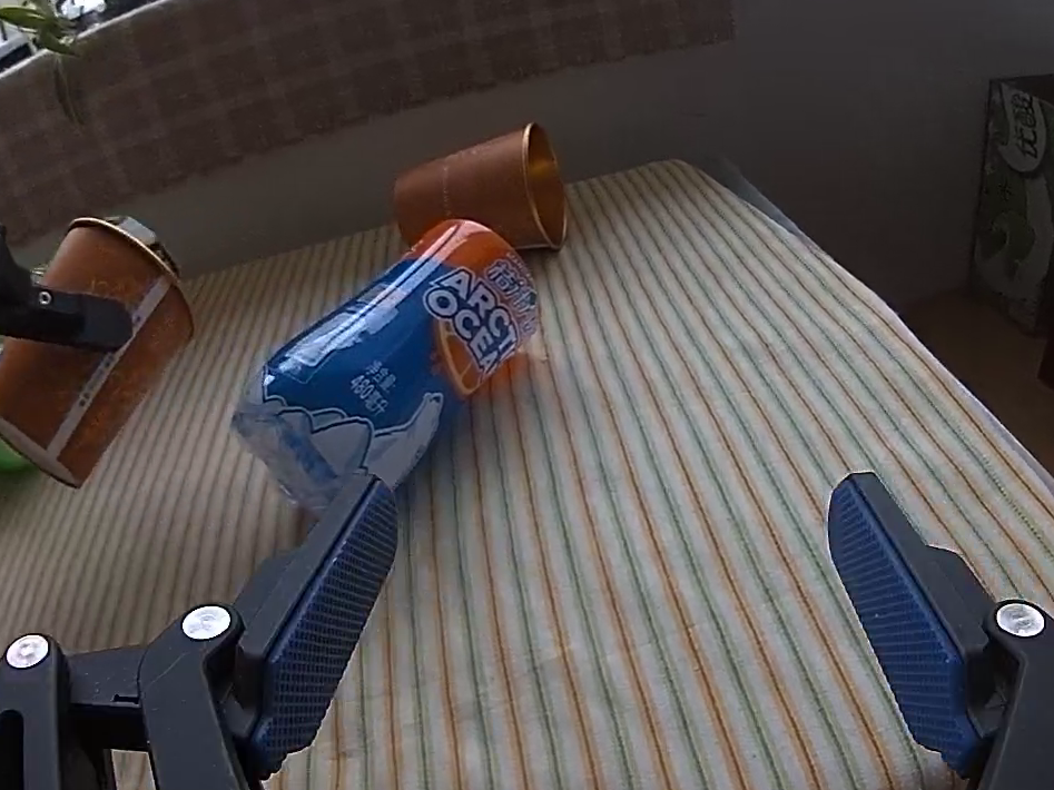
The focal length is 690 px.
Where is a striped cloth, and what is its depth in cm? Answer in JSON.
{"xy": [617, 738], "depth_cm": 15.5}
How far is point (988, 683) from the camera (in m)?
0.07
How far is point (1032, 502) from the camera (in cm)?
19.1
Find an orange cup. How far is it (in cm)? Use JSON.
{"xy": [505, 185], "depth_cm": 34.4}
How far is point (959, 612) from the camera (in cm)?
7.4
